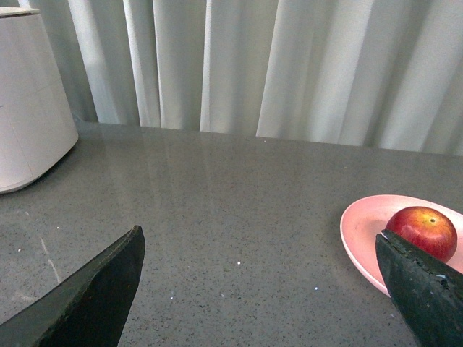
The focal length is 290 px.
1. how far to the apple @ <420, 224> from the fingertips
35.2 cm.
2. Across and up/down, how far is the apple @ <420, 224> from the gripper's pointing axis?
23.2 cm right, then 16.4 cm down.
